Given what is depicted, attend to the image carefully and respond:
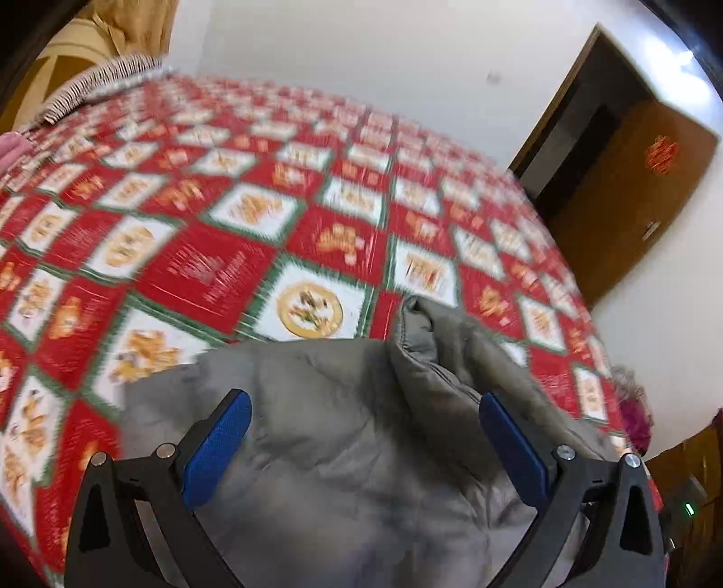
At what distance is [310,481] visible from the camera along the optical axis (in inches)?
4.71

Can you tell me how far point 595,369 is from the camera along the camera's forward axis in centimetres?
30.7

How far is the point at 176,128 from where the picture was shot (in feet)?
1.05

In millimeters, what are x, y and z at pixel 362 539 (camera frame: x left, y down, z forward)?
(1, 117, 109)

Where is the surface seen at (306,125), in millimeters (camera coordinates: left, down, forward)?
(115, -370, 455)

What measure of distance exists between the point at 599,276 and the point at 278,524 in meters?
2.18

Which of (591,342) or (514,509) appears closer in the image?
(514,509)

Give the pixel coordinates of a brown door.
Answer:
(633, 190)

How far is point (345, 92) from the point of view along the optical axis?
1321mm

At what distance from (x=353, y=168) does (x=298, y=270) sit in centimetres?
24.2

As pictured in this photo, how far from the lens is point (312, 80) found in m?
1.26

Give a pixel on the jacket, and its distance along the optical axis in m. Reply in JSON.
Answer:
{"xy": [339, 430], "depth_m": 0.138}

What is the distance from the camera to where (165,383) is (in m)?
0.12

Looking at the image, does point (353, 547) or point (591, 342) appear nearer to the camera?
point (353, 547)

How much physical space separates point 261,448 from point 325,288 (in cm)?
13.1

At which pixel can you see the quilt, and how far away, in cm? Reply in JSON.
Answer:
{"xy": [271, 204], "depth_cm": 25.5}

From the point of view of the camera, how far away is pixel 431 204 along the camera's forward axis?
0.39m

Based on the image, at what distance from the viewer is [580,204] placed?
165.1 cm

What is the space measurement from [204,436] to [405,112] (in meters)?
1.87

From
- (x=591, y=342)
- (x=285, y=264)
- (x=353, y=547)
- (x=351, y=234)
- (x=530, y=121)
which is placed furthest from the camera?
(x=530, y=121)
